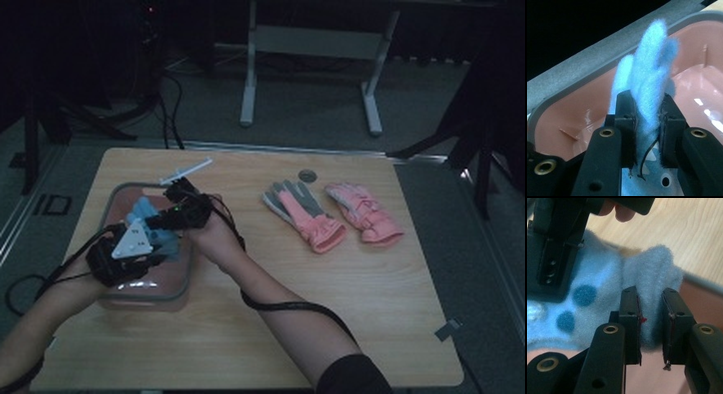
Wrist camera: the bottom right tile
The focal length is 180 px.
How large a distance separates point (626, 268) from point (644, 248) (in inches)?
6.97

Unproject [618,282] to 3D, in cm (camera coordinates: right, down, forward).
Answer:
(-0.4, -0.8, 11.0)

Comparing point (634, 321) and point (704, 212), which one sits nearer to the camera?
point (634, 321)

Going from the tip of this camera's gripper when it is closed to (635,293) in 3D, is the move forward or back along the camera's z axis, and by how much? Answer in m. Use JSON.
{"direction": "back", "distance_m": 0.019}

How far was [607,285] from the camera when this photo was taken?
0.106 meters

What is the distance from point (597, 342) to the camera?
6.1 cm

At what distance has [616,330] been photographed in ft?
0.223

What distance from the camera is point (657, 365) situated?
0.662ft

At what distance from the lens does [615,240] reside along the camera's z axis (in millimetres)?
307

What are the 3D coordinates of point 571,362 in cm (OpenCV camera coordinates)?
(-1.8, 2.3, 6.1)

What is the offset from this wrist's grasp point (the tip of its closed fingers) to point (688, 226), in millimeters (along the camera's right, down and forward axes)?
(85, -115, 158)

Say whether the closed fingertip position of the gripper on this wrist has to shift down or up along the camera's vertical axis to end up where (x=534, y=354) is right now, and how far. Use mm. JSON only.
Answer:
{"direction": "down", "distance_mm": 76}

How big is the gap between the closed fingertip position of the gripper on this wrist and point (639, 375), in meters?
0.124

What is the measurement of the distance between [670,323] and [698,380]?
0.024 m

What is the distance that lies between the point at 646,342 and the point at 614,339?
3.2 cm

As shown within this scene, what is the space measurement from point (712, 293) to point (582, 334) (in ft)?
0.339

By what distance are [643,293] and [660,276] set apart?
16mm

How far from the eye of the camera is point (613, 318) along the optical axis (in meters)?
0.085

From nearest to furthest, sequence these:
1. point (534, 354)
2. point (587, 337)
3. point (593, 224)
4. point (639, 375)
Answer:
point (587, 337)
point (639, 375)
point (534, 354)
point (593, 224)

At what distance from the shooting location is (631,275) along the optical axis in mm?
111

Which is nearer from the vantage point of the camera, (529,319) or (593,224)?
(529,319)

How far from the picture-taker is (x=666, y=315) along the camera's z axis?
83 millimetres

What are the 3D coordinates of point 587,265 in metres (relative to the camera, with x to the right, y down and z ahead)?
(-0.023, -0.019, 0.110)

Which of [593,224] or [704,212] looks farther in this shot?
[593,224]

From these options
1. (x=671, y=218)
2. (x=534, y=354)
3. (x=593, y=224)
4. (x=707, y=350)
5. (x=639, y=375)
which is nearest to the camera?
(x=707, y=350)

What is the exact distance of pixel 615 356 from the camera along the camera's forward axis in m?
0.055

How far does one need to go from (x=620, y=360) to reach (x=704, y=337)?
3.3 centimetres
